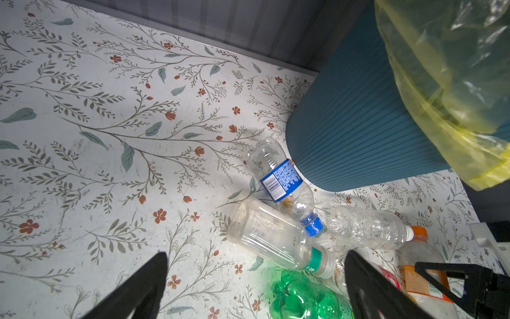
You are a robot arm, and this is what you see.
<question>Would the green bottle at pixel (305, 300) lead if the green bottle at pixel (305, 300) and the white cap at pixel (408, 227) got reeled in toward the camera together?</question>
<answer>yes</answer>
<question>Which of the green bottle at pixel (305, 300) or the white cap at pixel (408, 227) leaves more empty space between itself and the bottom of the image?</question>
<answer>the white cap</answer>
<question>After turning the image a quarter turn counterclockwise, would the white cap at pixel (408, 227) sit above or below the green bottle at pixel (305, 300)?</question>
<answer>above</answer>
